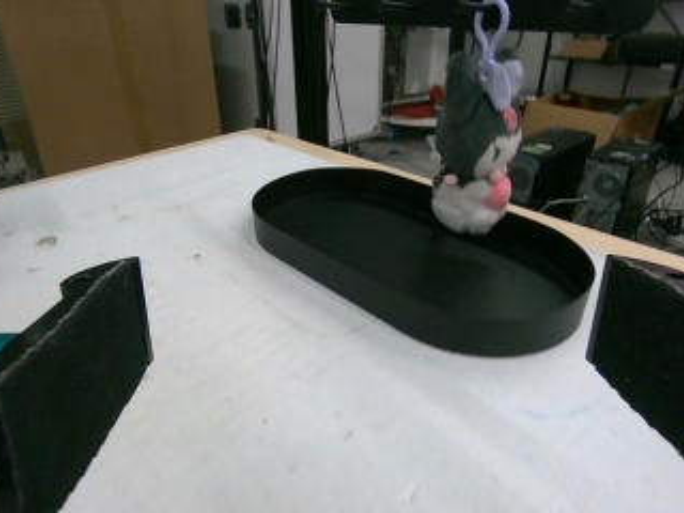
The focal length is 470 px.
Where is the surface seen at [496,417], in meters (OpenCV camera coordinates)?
(0.079, 0.083, 0.243)

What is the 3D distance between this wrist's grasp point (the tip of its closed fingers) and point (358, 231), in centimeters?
31.4

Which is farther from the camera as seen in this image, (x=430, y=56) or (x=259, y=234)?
(x=430, y=56)

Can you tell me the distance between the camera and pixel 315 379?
268mm

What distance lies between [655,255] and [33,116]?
1930mm

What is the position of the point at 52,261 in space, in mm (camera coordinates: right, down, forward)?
(-250, 5, 386)

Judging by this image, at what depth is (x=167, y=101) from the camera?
1896 mm

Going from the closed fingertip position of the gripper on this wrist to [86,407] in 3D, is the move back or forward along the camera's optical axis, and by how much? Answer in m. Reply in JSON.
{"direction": "back", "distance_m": 0.046}

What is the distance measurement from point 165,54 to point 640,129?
7.681 feet

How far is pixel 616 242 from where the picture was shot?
0.454 metres

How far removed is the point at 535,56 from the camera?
3.356m

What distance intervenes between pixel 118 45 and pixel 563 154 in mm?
1672

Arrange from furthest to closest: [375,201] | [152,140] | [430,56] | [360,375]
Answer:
1. [430,56]
2. [152,140]
3. [375,201]
4. [360,375]

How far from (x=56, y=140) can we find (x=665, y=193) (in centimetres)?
264.7

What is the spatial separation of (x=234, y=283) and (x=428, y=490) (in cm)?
20.8

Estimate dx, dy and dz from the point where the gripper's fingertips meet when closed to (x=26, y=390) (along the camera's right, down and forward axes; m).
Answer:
(-0.041, 0.010, -0.058)

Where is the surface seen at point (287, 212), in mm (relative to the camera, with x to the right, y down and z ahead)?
(-55, -43, 460)

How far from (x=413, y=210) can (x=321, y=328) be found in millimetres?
196

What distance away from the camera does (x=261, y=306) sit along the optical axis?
327 millimetres

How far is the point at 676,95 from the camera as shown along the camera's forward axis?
2.434 m

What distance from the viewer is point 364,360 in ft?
0.922

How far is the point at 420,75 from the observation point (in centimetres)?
357.7

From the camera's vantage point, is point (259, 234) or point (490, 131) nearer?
point (490, 131)

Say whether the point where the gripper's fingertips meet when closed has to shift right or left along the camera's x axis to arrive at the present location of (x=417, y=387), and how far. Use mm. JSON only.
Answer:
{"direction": "right", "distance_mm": 39}

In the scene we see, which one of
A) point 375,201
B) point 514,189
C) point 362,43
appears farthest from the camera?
point 362,43

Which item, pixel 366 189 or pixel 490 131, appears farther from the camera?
pixel 366 189

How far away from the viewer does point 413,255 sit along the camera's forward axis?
389 mm
